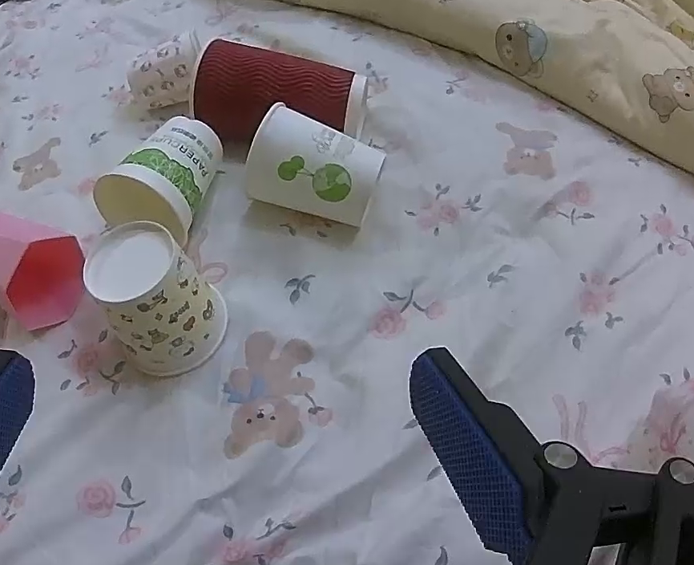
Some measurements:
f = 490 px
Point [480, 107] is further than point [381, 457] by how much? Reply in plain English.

The gap is 155 mm.

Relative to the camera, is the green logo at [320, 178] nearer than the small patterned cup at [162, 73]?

yep

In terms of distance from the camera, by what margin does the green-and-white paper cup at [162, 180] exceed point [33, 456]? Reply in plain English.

It's 54 mm deeper.

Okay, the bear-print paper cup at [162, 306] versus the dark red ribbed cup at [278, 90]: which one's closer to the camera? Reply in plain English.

The bear-print paper cup, I think.

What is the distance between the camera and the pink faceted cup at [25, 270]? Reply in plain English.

About 250 mm.

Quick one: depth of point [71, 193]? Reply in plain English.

358 mm.

